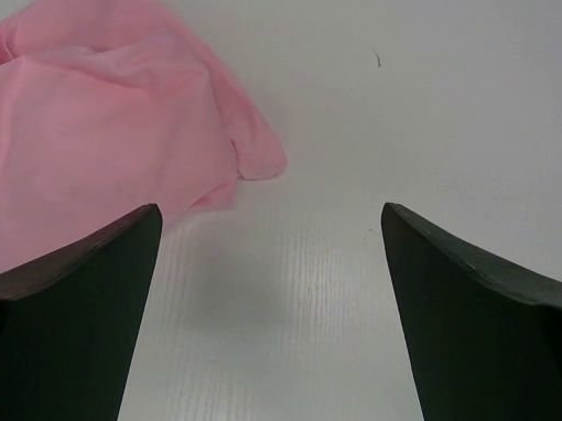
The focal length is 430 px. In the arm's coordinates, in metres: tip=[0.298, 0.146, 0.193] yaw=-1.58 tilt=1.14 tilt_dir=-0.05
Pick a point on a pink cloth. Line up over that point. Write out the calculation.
Pink cloth: pixel (97, 114)
Going straight down, the gripper lands at: (253, 248)
Gap right in the picture ≈ -0.106 m
Gap up in the picture ≈ 0.085 m
Picture right, in the arm's axes = (cos(yaw), sin(yaw)) = (cos(-1.58), sin(-1.58)) = (-0.009, -1.000)
Picture up, in the arm's axes = (-sin(yaw), cos(yaw)) = (1.000, -0.009)
Move = gap right × picture right + gap up × picture up = -0.106 × (-0.009, -1.000) + 0.085 × (1.000, -0.009) = (0.086, 0.105) m
Goal = tip + move = (0.298, 0.146) + (0.086, 0.105) = (0.384, 0.251) m
Length of the move = √(0.086² + 0.105²) = 0.136 m
Already lined up (within 0.02 m)? 0.136 ≥ 0.02, so no
